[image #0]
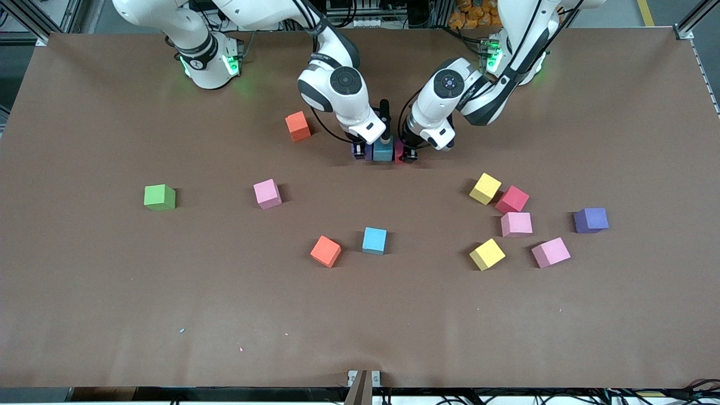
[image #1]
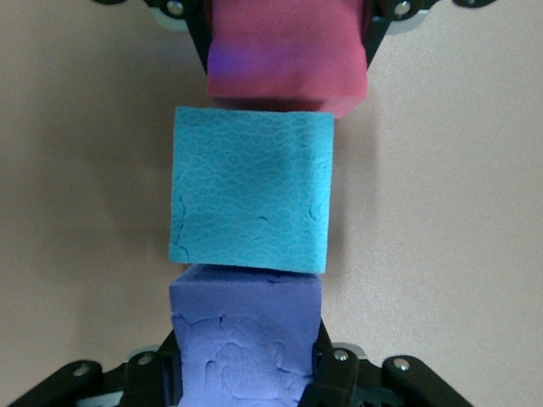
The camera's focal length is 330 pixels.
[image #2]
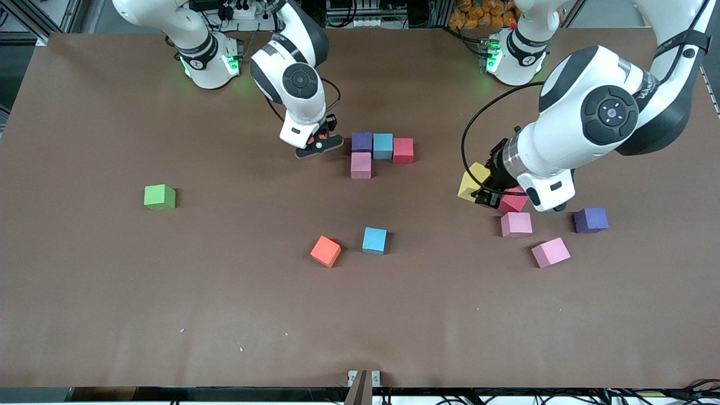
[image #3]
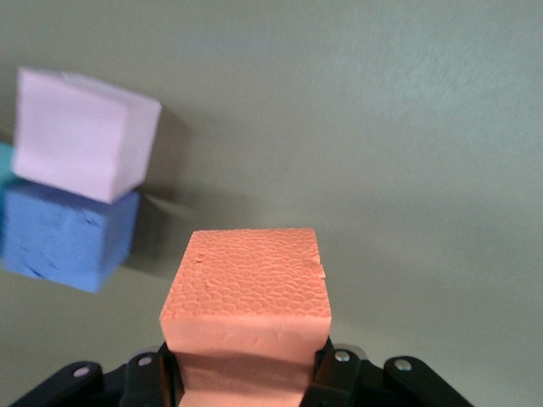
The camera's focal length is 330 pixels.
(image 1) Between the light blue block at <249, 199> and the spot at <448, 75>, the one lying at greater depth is the spot at <448, 75>.
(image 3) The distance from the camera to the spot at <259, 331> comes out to 0.11 meters.
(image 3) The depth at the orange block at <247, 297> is 0.12 meters.
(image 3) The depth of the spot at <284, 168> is 0.25 meters.
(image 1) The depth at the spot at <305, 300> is 0.12 meters.
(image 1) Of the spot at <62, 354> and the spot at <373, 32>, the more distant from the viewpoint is the spot at <62, 354>.
